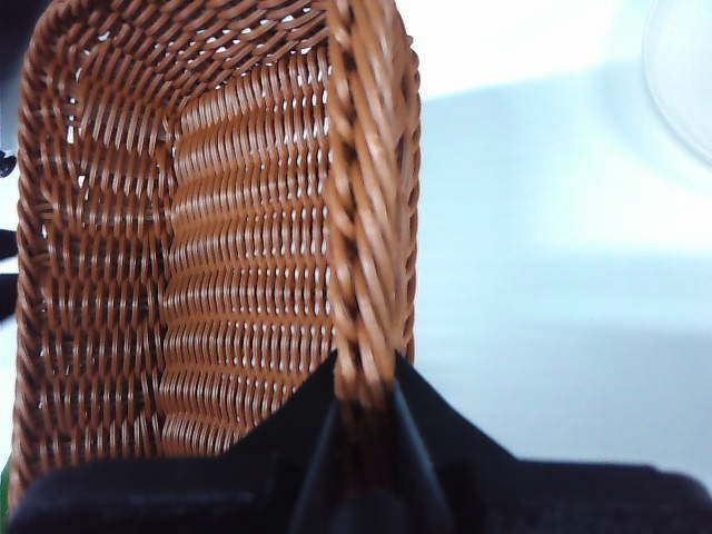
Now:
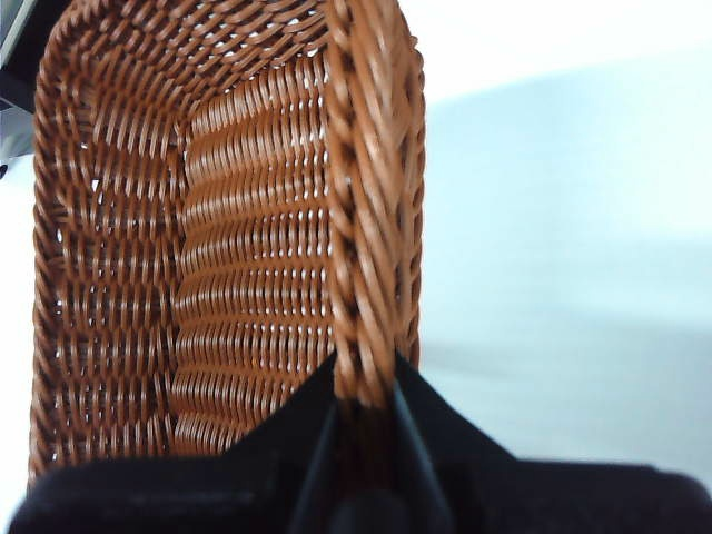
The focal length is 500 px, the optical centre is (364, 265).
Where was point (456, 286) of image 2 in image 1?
hidden
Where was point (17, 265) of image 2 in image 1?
out of view
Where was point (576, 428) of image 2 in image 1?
hidden
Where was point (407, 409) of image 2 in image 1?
on the gripper
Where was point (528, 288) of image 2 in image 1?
hidden
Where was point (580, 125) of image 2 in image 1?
[440, 141]
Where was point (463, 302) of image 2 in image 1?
hidden
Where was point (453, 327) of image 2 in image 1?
hidden
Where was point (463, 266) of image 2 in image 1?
hidden
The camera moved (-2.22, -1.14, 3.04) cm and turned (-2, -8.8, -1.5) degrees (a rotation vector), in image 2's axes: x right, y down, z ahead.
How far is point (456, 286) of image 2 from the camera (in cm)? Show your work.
In image 1: hidden, so can't triangulate
Depth by eye ≈ 31.3 cm
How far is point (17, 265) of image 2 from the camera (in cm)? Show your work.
In image 1: out of view, so can't triangulate
Depth by eye ≈ 64.1 cm
